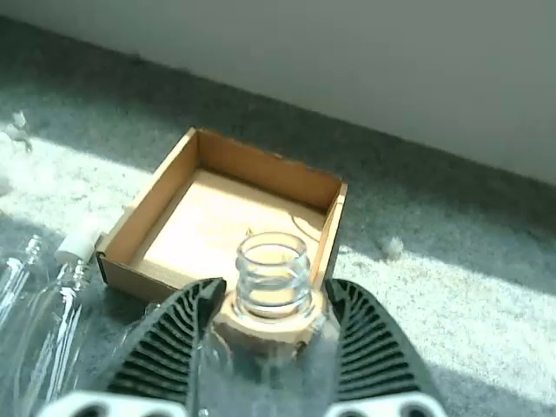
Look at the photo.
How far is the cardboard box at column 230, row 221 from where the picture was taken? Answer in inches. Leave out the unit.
14.0
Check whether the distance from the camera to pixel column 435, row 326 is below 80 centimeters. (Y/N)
Y
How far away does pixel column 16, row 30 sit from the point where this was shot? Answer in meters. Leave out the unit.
0.479
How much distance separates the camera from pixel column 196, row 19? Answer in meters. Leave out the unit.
0.439
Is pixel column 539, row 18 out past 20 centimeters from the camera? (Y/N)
Y
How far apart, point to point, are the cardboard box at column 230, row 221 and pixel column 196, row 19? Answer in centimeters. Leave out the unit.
24.4
